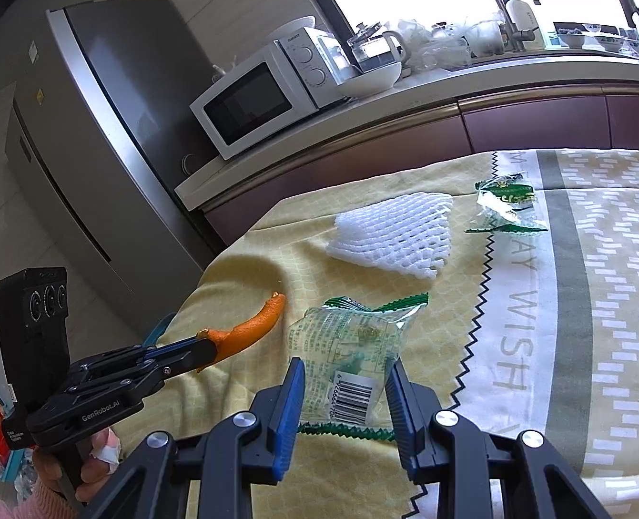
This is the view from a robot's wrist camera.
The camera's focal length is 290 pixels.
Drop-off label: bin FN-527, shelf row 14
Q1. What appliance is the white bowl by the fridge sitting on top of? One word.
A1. Microwave

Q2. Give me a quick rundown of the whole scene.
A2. It's a kitchen with a table covered by a yellow, white and grey patterned cloth, holding green-and-clear plastic packets and a piece of white foam netting. Black gripper jaws reach in from the bottom, and another gripper on the left holds an orange carrot-like item. Behind are a grey fridge, a counter with a white microwave, and a sink under a window.

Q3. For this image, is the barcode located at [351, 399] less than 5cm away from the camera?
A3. Nope.

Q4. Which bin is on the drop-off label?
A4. The drop-off label says bin FN-527.

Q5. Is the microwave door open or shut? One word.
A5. Shut

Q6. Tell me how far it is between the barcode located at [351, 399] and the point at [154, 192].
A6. 82.8cm.

